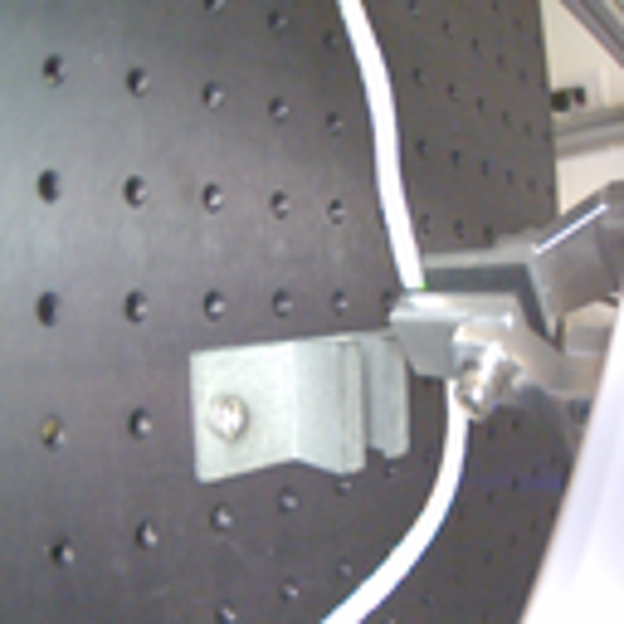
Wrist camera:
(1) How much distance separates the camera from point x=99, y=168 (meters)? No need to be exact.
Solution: 0.13
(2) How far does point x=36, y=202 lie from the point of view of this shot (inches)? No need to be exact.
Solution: 5
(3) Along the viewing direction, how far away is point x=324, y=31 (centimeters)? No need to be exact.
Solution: 18
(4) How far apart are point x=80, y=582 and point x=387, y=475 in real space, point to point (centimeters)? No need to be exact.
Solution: 12
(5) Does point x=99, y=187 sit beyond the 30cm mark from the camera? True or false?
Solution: false
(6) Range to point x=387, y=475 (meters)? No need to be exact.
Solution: 0.20
